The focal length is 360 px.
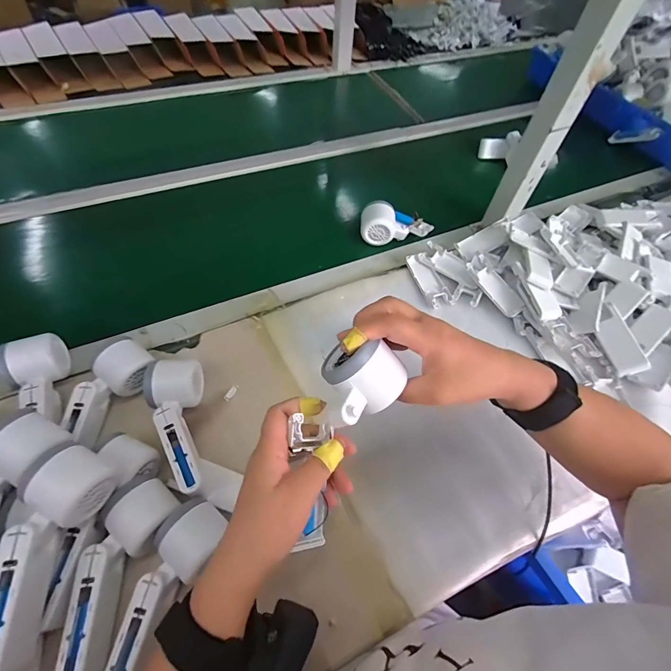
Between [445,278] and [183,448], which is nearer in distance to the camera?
[183,448]

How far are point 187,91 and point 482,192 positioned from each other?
0.738 m

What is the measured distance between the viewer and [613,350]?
1.656ft

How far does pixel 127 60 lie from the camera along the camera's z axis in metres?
0.825

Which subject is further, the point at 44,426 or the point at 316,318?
the point at 316,318

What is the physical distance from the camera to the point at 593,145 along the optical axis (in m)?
0.854

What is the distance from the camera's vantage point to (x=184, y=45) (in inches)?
33.74

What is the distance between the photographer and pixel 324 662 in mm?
335

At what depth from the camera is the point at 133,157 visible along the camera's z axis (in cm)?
138.6

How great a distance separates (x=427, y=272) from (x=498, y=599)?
20.70 inches

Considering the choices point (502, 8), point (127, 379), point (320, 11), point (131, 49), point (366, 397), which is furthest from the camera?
point (502, 8)

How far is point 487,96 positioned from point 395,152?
1.858ft

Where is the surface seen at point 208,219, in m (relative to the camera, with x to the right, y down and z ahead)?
(-0.317, -0.289, 0.901)

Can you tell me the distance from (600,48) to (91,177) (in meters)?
1.631

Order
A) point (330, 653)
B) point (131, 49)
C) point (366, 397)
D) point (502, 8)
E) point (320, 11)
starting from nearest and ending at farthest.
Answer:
point (366, 397), point (330, 653), point (131, 49), point (320, 11), point (502, 8)

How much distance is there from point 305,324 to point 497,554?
358 millimetres

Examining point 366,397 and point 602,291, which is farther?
point 602,291

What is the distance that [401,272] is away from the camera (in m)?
0.584

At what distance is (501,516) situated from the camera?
1.331 feet

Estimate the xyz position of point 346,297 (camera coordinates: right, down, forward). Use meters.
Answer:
(0.016, -0.058, 0.554)

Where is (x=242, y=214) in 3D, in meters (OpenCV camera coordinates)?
(-0.237, -0.310, 0.921)

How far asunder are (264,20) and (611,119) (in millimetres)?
877

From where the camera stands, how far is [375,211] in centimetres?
61.2
